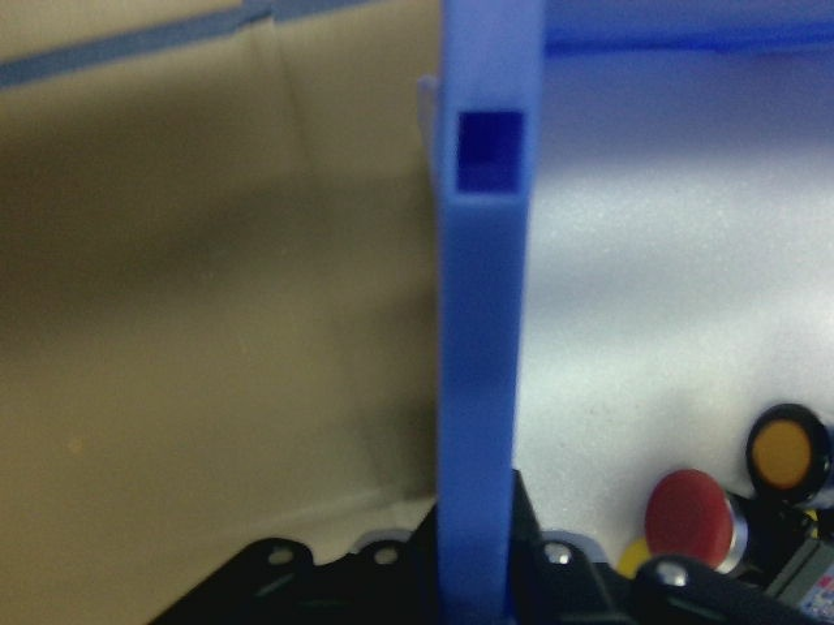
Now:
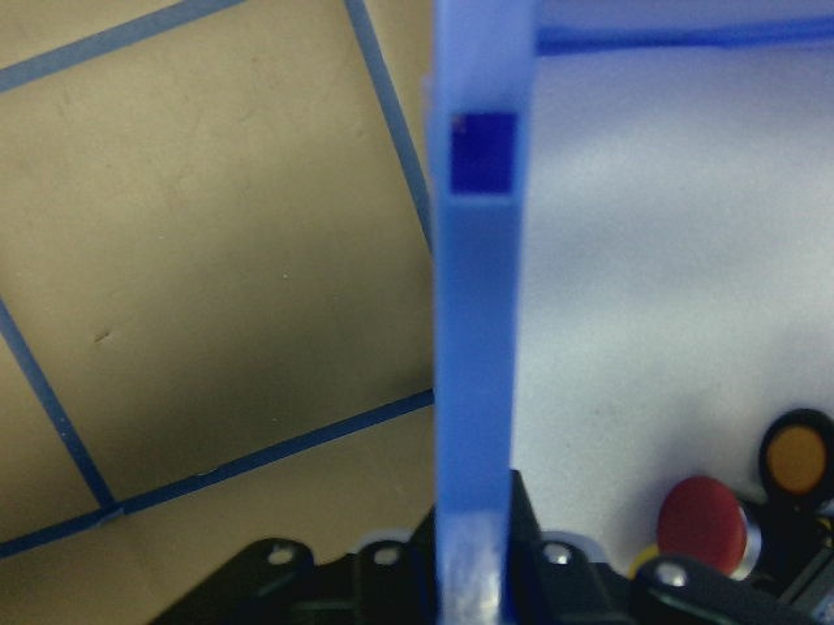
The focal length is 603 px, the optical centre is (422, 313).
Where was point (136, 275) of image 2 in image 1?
out of view
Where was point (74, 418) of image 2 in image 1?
out of view
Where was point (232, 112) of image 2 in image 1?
out of view
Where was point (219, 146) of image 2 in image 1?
out of view
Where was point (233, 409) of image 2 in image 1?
out of view
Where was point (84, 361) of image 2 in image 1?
out of view
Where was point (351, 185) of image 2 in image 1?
out of view
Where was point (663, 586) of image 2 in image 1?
on the gripper
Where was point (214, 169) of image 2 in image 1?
out of view
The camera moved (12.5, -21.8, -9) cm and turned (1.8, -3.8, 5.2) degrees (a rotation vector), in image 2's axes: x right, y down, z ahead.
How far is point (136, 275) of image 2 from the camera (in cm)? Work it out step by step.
Match in image 1: out of view, so can't triangulate
Estimated depth ≈ 33.5 cm
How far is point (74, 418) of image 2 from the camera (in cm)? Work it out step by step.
Match in image 1: out of view, so can't triangulate
Estimated depth ≈ 35.1 cm
